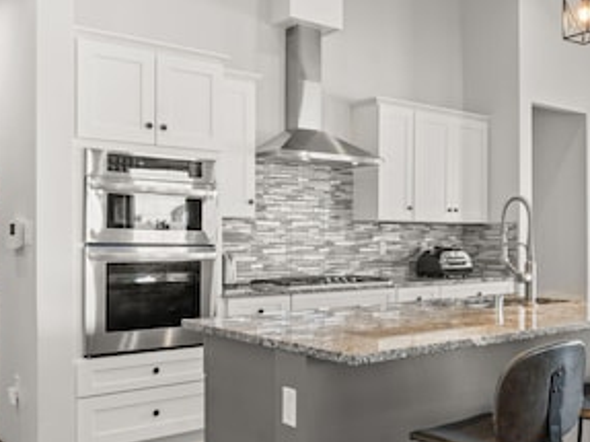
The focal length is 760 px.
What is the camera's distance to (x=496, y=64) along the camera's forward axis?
20.6 ft

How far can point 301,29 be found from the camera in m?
5.29

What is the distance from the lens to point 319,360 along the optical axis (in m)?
2.31

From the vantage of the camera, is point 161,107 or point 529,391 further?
point 161,107

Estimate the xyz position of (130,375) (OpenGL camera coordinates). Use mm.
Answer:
(-849, -819, -4208)

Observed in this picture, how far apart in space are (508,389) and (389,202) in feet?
12.0

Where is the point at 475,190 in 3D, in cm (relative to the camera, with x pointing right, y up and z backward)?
(152, 26, -625)

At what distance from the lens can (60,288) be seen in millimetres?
4035

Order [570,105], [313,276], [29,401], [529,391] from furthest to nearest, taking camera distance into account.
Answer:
[570,105], [313,276], [29,401], [529,391]

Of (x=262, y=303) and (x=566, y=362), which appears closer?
(x=566, y=362)

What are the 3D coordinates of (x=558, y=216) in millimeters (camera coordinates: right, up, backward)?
(2491, 41, -6962)

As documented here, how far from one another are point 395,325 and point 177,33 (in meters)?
2.98

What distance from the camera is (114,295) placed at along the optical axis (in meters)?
4.16

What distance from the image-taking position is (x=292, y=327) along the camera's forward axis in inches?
104

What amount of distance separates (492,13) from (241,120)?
2738 millimetres

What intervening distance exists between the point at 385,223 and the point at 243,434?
11.4ft

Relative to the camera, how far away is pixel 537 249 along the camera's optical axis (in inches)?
283

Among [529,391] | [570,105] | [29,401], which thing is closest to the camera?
[529,391]

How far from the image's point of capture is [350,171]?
5850 mm

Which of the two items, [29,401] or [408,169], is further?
[408,169]

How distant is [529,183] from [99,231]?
140 inches

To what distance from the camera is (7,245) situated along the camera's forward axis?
4410 millimetres

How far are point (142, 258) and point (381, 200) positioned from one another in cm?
204
